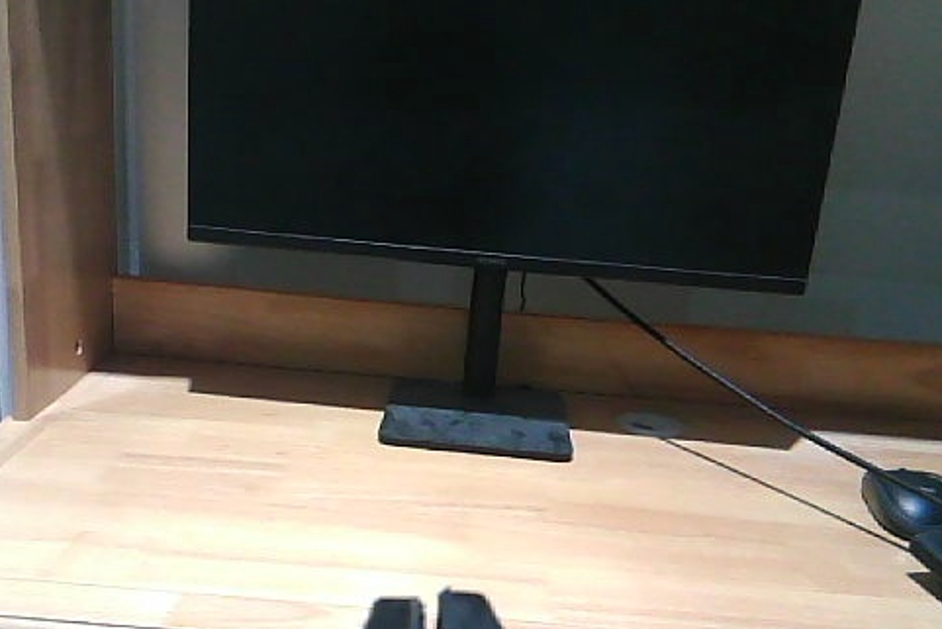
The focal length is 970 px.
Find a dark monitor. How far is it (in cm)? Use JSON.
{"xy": [521, 122], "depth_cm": 82.5}
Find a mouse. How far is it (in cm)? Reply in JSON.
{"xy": [907, 498], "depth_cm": 76.8}
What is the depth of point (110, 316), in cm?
101.6
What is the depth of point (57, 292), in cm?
86.4
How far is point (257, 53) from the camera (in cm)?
80.2
